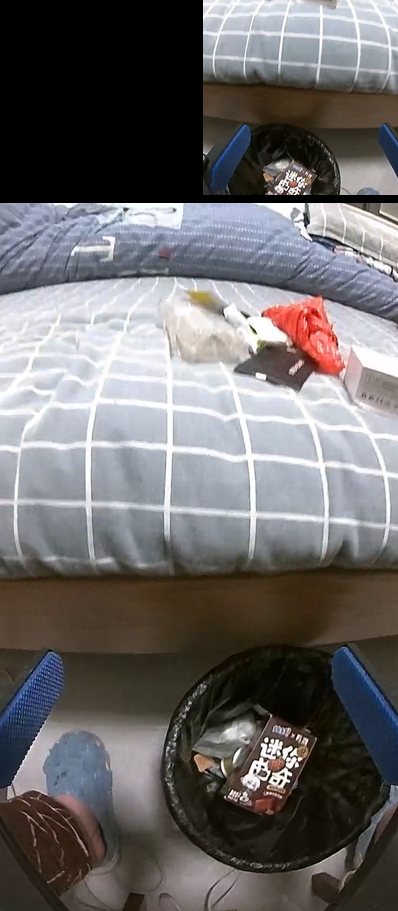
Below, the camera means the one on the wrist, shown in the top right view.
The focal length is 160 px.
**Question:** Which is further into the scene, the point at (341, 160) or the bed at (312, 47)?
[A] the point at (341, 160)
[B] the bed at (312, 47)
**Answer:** A

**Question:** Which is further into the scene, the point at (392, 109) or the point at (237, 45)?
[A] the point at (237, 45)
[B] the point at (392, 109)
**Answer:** B

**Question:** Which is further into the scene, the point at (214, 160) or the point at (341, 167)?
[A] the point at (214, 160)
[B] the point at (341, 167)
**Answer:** B

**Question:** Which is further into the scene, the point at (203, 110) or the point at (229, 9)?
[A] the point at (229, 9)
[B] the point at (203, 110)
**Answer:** B

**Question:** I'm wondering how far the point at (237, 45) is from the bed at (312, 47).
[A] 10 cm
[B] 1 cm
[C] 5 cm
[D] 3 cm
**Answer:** A

